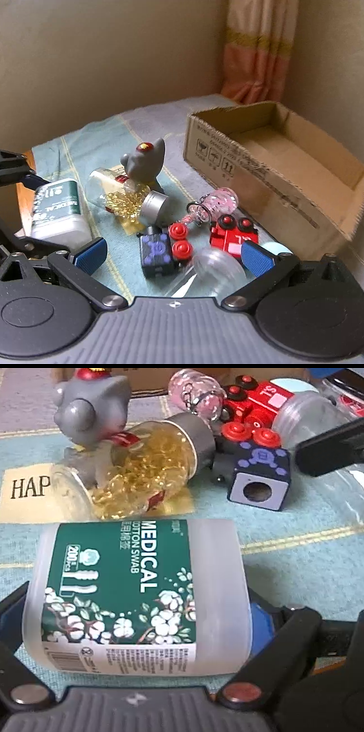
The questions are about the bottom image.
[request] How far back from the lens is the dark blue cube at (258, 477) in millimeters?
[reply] Somewhere near 198 mm.
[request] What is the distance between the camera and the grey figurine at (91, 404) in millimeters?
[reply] About 188 mm from the camera.
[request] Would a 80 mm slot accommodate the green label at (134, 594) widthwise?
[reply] yes
